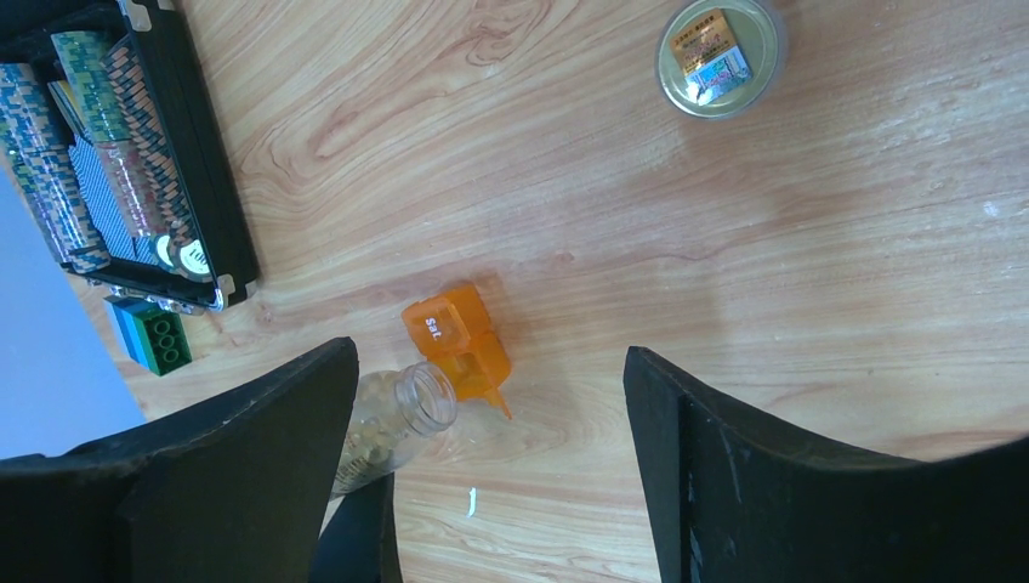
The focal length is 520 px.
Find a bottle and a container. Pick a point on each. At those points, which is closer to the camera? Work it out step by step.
Bottle: pixel (405, 400), depth ~ 24.6 cm
Container: pixel (723, 39), depth ~ 16.3 cm
Compare the depths: 16.3 < 24.6
Closer: container
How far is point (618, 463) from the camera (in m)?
0.270
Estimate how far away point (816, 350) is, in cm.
19.6
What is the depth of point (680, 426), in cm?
9.7
